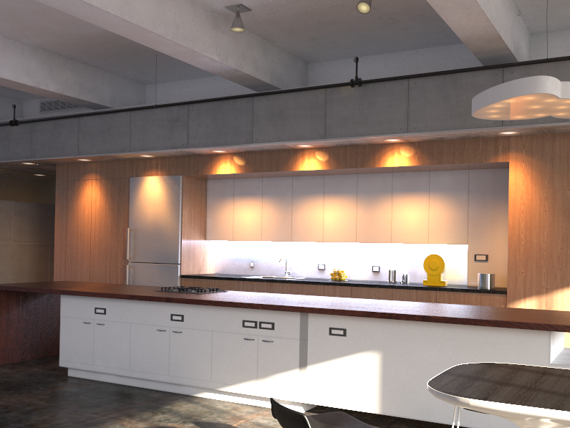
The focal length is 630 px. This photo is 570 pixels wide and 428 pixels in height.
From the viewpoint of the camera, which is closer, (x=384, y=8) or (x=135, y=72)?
(x=384, y=8)

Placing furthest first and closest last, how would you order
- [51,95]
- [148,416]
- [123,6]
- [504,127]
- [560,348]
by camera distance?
[51,95], [504,127], [123,6], [148,416], [560,348]

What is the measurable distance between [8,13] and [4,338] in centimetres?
372

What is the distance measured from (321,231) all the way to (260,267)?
1.24m

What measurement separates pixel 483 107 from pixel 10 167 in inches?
336

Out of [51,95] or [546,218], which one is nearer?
[546,218]

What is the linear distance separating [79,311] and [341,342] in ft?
10.3

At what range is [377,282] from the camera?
7815 millimetres

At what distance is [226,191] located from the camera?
9300 mm

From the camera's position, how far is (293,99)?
760cm

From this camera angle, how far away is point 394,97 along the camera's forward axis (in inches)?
274

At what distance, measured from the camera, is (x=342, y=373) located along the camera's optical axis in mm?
5325

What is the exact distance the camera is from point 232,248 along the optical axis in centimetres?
949

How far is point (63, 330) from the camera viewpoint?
704 cm

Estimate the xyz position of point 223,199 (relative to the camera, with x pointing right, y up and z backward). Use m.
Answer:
(-0.90, 0.21, -9.33)

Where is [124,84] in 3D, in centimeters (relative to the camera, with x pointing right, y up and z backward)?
(-242, 194, -979)

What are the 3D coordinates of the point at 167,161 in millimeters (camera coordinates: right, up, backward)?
(-1675, 741, -9178)

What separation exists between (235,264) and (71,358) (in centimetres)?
305

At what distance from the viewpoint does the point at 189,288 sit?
6.93 metres

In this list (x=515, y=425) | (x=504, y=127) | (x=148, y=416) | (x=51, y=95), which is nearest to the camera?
(x=515, y=425)

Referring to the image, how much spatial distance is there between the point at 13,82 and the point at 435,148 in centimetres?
531

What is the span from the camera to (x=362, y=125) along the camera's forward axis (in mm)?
7128

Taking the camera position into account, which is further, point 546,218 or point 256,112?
point 256,112
